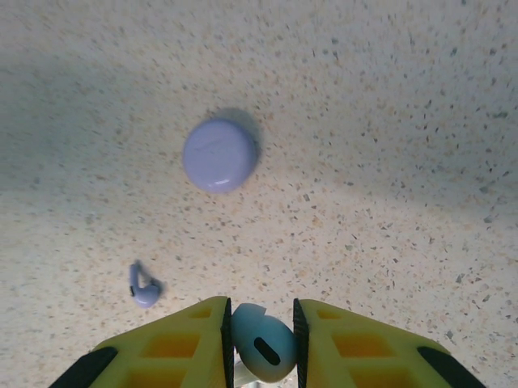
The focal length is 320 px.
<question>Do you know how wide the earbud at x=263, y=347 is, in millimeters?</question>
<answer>14 mm</answer>
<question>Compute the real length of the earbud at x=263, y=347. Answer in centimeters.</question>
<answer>2.0 cm</answer>
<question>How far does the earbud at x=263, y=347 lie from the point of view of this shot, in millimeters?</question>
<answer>79 mm</answer>
